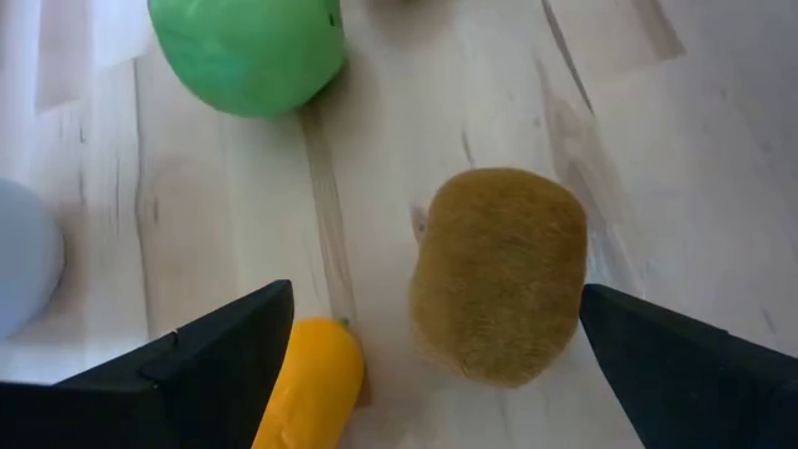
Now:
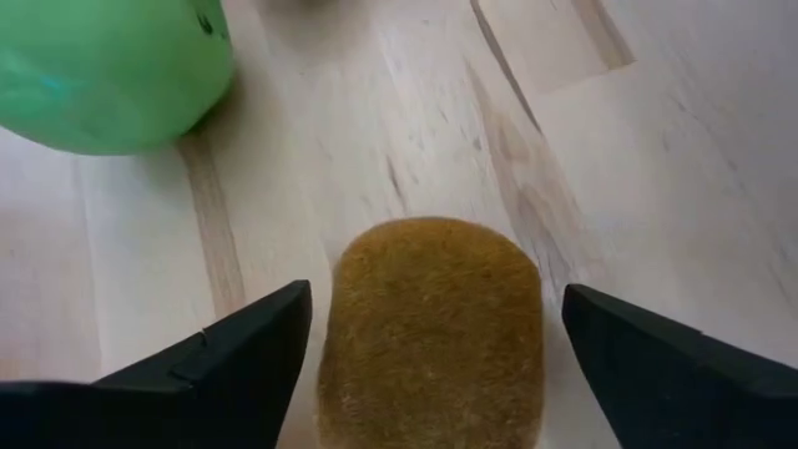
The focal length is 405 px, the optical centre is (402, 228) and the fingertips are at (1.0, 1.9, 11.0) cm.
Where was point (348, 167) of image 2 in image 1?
[429, 136]
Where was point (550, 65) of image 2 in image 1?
[607, 57]
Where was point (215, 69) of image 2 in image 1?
[333, 54]
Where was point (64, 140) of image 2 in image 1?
[230, 105]
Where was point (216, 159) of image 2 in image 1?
[326, 125]
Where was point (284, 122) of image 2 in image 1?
[381, 98]
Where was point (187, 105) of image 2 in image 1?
[311, 82]
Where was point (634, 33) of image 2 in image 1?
[686, 28]
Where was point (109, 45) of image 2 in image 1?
[271, 35]
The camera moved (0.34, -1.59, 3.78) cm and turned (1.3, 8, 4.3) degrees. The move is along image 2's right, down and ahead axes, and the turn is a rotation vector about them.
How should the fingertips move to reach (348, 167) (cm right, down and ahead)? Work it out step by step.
Same point in image 1: (429, 136)
Lens distortion: small
Without the rotation = (429, 136) rotated by (-1.3, -8, -4.3) degrees = (366, 146)
Disparity in y = 146 - 167 = -21 px
Pixels from centre = 146 - 228 = -82 px
Depth = (focal length * move down - pixels from centre * move ahead) / disparity = (405 * (-1.59) - (-82) * 3.78) / (-21) = (-643.95 - (-309.96)) / (-21) = -333.99 / (-21) = 15.9 cm
Right of the camera = (x - centre x) * depth / focal length = (348 - 402) * 15.9 / 405 = -2.1 cm
Down from the camera = (y - centre y) * depth / focal length = (167 - 228) * 15.9 / 405 = -2.4 cm
Offset = (right, down, depth) - fingertips = (-2.1, -2.4, 15.9) - (1.0, 1.9, 11.0) = (-3.1, -4.3, 4.9) cm
If I closed now, would that point be between the fingertips? no
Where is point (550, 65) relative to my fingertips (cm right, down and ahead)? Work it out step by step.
Same point in image 1: (607, 57)
Lens distortion: small
Without the rotation = (607, 57) rotated by (-1.3, -8, -4.3) degrees = (527, 65)
Disparity in x = 527 - 550 = -23 px
Pixels from centre = 527 - 402 = 125 px
Depth = (focal length * move right - pixels from centre * move ahead) / disparity = (405 * 0.34 - 125 * 3.78) / (-23) = (137.7 - 472.5) / (-23) = -334.8 / (-23) = 14.6 cm
Right of the camera = (x - centre x) * depth / focal length = (550 - 402) * 14.6 / 405 = 5.3 cm
Down from the camera = (y - centre y) * depth / focal length = (65 - 228) * 14.6 / 405 = -5.9 cm
Offset = (right, down, depth) - fingertips = (5.3, -5.9, 14.6) - (1.0, 1.9, 11.0) = (4.3, -7.8, 3.6) cm
If I closed now, would that point be between the fingertips? no
